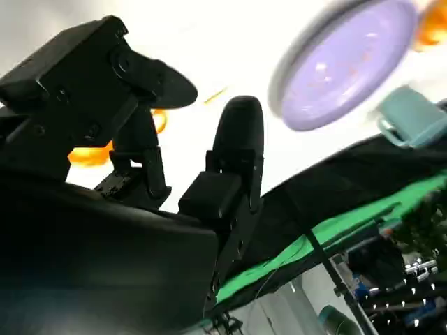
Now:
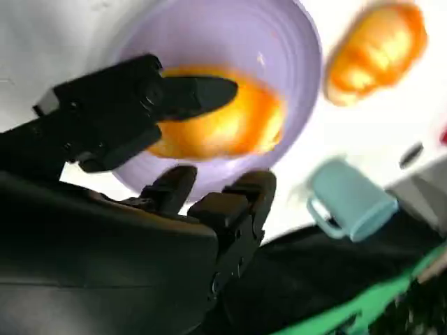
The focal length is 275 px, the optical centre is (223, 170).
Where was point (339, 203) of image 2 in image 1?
[404, 122]
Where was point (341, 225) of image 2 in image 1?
[405, 138]
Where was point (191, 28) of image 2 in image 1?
[341, 26]
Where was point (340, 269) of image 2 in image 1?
[386, 170]
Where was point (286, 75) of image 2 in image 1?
[387, 39]
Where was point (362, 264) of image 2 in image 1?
[406, 166]
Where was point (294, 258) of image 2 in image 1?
[347, 163]
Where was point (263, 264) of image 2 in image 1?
[321, 168]
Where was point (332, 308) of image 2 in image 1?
[377, 200]
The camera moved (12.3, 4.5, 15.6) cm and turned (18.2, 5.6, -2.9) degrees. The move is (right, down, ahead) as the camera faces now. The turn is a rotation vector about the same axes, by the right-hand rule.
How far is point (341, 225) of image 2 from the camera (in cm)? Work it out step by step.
In image 1: (405, 138)
Lens distortion: small
With the camera's turn undone = (405, 138) rotated by (-18.2, -5.6, 2.9) degrees = (371, 234)
Parallax in x = 371 − 341 = 30 px
Pixels from centre = 371 − 223 = 148 px
Depth = (focal length × move right − pixels from centre × move ahead) ÷ parallax = (275 × 12.3 − 148 × 15.6) ÷ 30 = (3382.5 − 2308.8) ÷ 30 = 1073.7 ÷ 30 = 35.8 cm
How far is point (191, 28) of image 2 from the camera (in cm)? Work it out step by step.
In image 1: (341, 26)
Lens distortion: small
With the camera's turn undone = (341, 26) rotated by (-18.2, -5.6, 2.9) degrees = (305, 132)
Parallax in x = 305 − 191 = 114 px
Pixels from centre = 305 − 223 = 82 px
Depth = (focal length × move right − pixels from centre × move ahead) ÷ parallax = (275 × 12.3 − 82 × 15.6) ÷ 114 = (3382.5 − 1279.2) ÷ 114 = 2103.3 ÷ 114 = 18.5 cm
